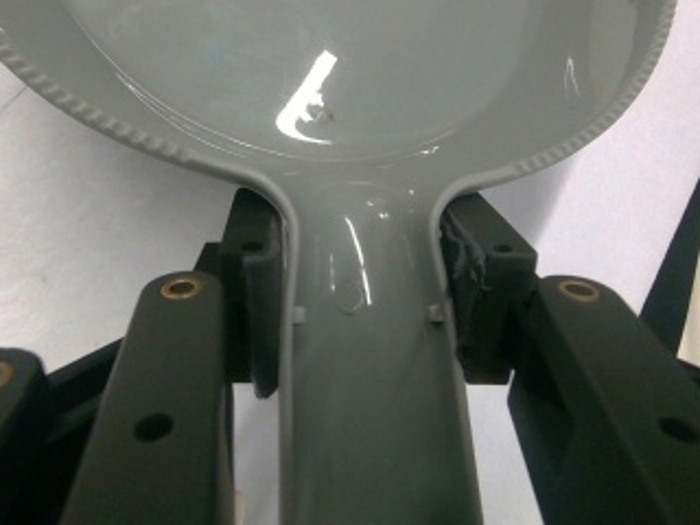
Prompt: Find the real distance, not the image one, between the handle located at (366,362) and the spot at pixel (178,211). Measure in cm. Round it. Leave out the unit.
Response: 8

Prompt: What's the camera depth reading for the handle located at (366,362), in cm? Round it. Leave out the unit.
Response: 9

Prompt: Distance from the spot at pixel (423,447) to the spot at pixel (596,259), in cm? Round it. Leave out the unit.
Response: 11

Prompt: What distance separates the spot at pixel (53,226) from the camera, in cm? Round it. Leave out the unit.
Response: 12

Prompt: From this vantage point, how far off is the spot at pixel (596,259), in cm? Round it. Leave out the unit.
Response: 16

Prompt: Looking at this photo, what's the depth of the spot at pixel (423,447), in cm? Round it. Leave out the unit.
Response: 8

